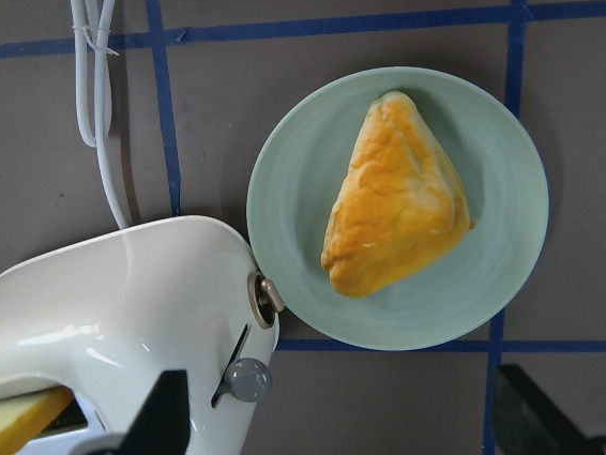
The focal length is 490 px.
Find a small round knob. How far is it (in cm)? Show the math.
Position in the image: (246, 375)
Opposite edges: (224, 380), (271, 380)
Apparent size = 271 - 224 = 47 px
Actual size ≈ 2.4 cm
Distance = focal length · actual size / apparent size = 490 · 2.4 / 47 = 25.0 cm
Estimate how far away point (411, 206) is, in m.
0.303
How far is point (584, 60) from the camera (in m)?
0.314
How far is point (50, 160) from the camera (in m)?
0.376
